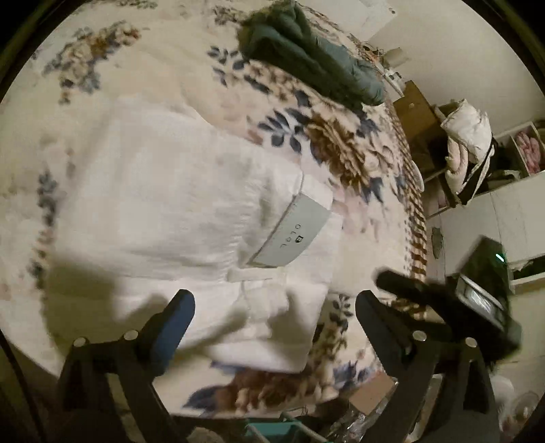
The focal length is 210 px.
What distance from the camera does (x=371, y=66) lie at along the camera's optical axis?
34.8 centimetres

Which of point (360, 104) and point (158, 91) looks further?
point (360, 104)

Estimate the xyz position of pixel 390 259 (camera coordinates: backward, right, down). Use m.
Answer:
(-0.329, 0.209, 0.054)

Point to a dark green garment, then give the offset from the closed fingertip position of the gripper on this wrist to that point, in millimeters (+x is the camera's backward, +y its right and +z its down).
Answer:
(307, 58), offset (-145, 60, -342)

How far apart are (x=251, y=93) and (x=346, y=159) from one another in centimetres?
18.6

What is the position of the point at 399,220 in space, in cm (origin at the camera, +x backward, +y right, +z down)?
(-36.6, 25.5, -1.9)

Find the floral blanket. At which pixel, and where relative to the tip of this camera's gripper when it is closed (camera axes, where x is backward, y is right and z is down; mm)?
(341,150), offset (-186, 112, -167)

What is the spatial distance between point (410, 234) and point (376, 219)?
135 millimetres

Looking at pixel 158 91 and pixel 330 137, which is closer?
pixel 158 91

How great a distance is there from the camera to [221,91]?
23.3 centimetres

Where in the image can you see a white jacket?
(467, 136)

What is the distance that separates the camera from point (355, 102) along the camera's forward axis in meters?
0.368

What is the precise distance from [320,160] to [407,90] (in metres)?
1.815

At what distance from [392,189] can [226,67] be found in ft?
1.268

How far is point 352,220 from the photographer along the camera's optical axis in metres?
0.300

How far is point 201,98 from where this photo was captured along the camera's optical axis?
21.6 centimetres

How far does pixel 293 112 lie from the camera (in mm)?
286

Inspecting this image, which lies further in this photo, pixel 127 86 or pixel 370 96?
pixel 370 96

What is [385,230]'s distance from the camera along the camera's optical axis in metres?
0.335

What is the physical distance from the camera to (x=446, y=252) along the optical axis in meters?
1.719

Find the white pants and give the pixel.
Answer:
(177, 211)
